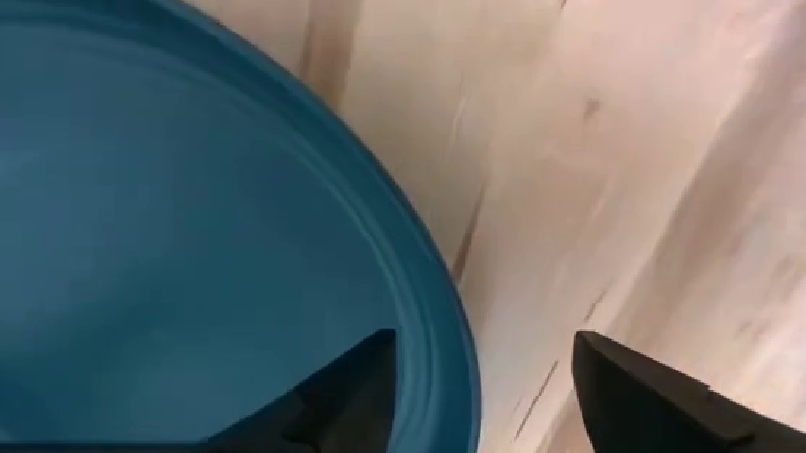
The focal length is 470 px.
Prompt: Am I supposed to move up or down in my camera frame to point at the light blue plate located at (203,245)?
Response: Up

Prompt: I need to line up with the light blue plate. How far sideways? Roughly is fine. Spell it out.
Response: Eight centimetres left

